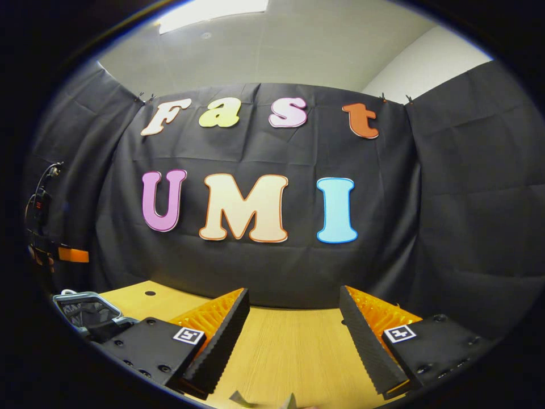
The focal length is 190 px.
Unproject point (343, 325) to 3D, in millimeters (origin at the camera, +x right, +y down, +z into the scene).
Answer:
(246, 510, 492)

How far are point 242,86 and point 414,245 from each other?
4.482 feet

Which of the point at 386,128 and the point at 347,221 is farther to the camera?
the point at 386,128

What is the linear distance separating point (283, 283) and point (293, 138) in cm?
70.1

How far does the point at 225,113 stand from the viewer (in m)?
0.800

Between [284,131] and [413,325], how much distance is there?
0.858 m

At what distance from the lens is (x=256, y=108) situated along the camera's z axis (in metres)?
0.807

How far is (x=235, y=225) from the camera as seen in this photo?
693 mm

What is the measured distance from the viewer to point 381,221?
0.684 m

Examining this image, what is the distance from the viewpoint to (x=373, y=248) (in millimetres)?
670

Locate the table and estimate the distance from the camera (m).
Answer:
(284, 341), 0.421 m

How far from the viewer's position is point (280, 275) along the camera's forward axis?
0.660 metres

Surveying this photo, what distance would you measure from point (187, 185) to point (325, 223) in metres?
0.601

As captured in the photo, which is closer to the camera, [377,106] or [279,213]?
[279,213]

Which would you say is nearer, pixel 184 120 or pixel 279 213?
pixel 279 213

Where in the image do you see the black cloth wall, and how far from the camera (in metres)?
(273, 267), 0.666 metres

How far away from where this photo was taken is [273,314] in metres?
0.600

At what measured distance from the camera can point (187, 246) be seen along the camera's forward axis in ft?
2.233

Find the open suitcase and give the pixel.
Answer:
(83, 309)

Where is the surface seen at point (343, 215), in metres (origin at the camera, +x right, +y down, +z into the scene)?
(0.288, 0.051, 0.696)
